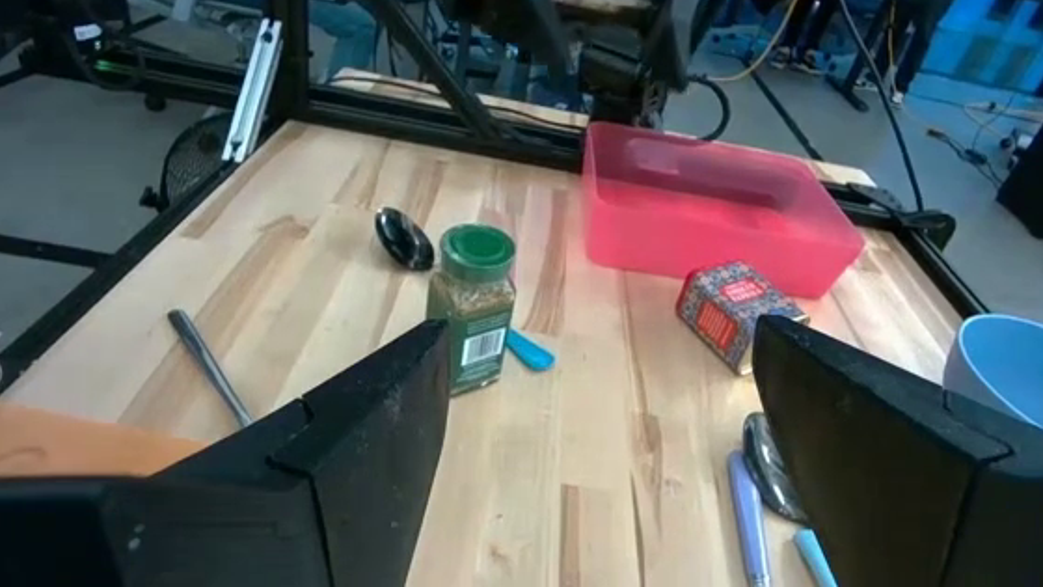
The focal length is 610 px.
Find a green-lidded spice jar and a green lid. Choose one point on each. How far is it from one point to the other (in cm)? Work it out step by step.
Green-lidded spice jar: pixel (474, 295), depth ≈ 34.7 cm
Green lid: pixel (477, 245), depth ≈ 36.5 cm
Difference in the image plane ≈ 2.9 cm
Depth difference = 36.5 - 34.7 = 1.8 cm
Straight-line distance = √(difference in the image plane² + depth difference²) = √(2.9² + 1.8²) = 3.4 cm
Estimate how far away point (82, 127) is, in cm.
206.1
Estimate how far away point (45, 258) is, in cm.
151.0
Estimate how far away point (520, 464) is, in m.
0.36
